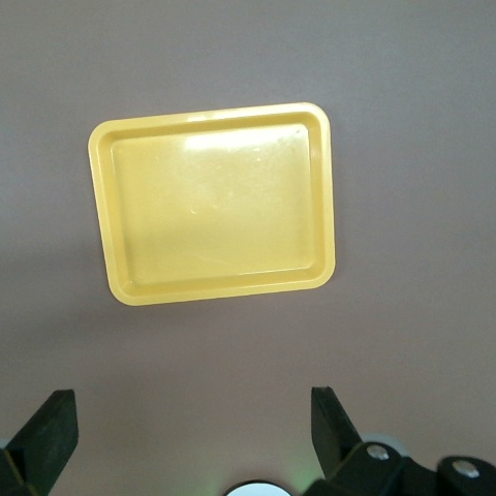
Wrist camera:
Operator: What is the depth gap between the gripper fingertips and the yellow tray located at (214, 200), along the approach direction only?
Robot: Still 43.8 cm.
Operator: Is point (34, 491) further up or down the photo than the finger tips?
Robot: In the photo, point (34, 491) appears further down.
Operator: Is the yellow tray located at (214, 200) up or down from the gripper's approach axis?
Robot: Go up.
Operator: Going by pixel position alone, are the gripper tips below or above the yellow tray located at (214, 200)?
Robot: In the photo, the gripper tips are below the yellow tray located at (214, 200).
